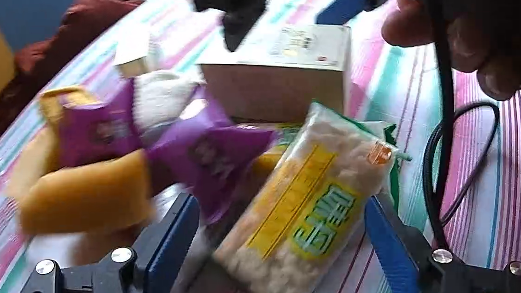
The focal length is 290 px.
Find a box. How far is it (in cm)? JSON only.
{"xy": [280, 69], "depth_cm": 17.2}
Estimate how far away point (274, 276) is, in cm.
11.8
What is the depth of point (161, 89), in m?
0.186
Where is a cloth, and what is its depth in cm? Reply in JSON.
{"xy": [92, 13], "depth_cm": 35.9}
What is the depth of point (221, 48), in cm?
19.3
